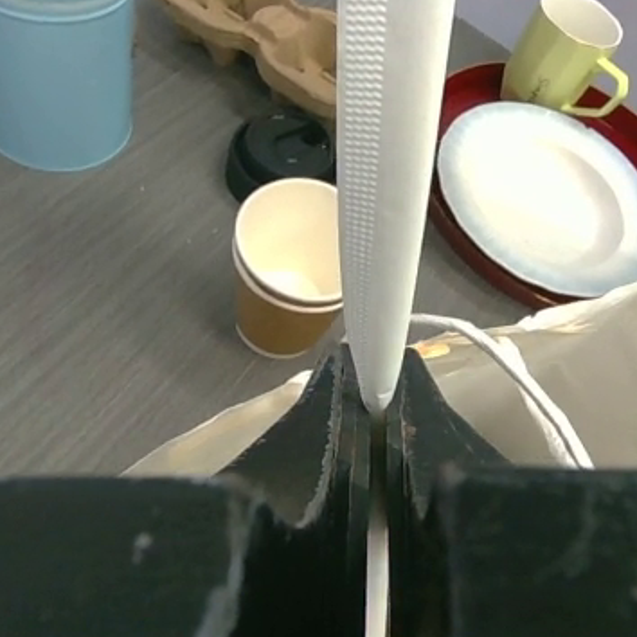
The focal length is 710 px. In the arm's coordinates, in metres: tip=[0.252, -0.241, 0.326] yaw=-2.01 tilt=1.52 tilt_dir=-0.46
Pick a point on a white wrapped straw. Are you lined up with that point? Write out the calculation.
White wrapped straw: at (398, 112)
Where the gripper would land if it went straight down: (226, 630)
Offset right in the image ≈ -0.017 m, ignoring height (the point only appears right of the landing spot because of the viewpoint)
Offset up in the image ≈ -0.008 m, ignoring height (the point only appears above the landing spot because of the viewpoint)
Image right, in the arm's axes = (cos(yaw), sin(yaw)) = (cos(-2.01), sin(-2.01)) = (-0.425, -0.905)
Image up, in the arm's axes = (-sin(yaw), cos(yaw)) = (0.905, -0.425)
Move = offset right * image right + offset up * image up = -0.017 * (-0.425, -0.905) + (-0.008) * (0.905, -0.425) = (0.000, 0.019) m
New position = tip + move = (0.252, -0.241) + (0.000, 0.019) = (0.252, -0.222) m
Distance to move = sqrt(0.000^2 + 0.019^2) = 0.019 m
Lined up (within 0.02 m)? 0.019 < 0.02, so yes
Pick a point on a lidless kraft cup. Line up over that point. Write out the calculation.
Lidless kraft cup: at (290, 269)
Where the gripper would land if it went straight down: (226, 630)
Offset right in the image ≈ 0.006 m
Offset up in the image ≈ 0.176 m
Image right, in the arm's axes = (cos(yaw), sin(yaw)) = (cos(-2.01), sin(-2.01)) = (-0.425, -0.905)
Image up, in the arm's axes = (-sin(yaw), cos(yaw)) = (0.905, -0.425)
Move = offset right * image right + offset up * image up = 0.006 * (-0.425, -0.905) + 0.176 * (0.905, -0.425) = (0.157, -0.080) m
New position = tip + move = (0.252, -0.241) + (0.157, -0.080) = (0.409, -0.321) m
Distance to move = sqrt(0.157^2 + (-0.080)^2) = 0.176 m
Lined up before moving (within 0.02 m)? 0.176 >= 0.02, so no
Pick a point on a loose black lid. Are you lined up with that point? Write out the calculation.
Loose black lid: at (278, 155)
Where the gripper would land if it went straight down: (226, 630)
Offset right in the image ≈ -0.005 m, ignoring height (the point only appears right of the landing spot because of the viewpoint)
Offset up in the image ≈ 0.319 m
Image right, in the arm's axes = (cos(yaw), sin(yaw)) = (cos(-2.01), sin(-2.01)) = (-0.425, -0.905)
Image up, in the arm's axes = (-sin(yaw), cos(yaw)) = (0.905, -0.425)
Move = offset right * image right + offset up * image up = -0.005 * (-0.425, -0.905) + 0.319 * (0.905, -0.425) = (0.291, -0.131) m
New position = tip + move = (0.252, -0.241) + (0.291, -0.131) = (0.543, -0.372) m
Distance to move = sqrt(0.291^2 + (-0.131)^2) = 0.319 m
Lined up (within 0.02 m)? 0.319 >= 0.02, so no
